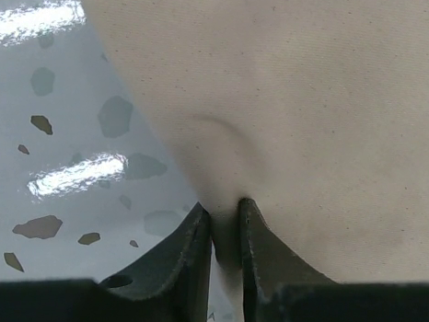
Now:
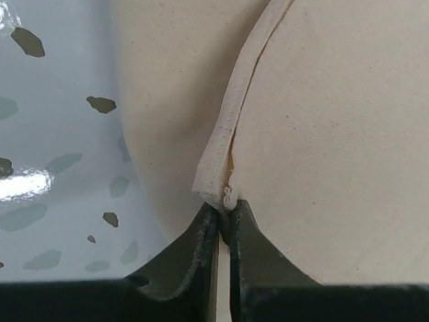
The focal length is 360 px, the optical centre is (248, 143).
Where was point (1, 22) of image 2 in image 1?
out of view
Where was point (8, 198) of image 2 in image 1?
out of view
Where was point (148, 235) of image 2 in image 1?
[93, 145]
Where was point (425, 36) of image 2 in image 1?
out of view
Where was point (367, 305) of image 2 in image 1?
on the gripper
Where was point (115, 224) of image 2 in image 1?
[48, 131]
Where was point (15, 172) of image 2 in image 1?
out of view
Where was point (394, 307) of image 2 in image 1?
on the gripper
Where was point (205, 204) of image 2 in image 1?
on the gripper
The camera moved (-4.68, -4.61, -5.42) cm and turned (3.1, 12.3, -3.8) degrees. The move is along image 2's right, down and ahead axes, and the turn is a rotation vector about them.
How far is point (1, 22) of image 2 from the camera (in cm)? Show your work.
Match in image 1: out of view, so can't triangulate
Depth by eye: about 14.2 cm
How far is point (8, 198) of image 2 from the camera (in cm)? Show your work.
Match in image 1: out of view, so can't triangulate
Depth by eye: about 16.2 cm
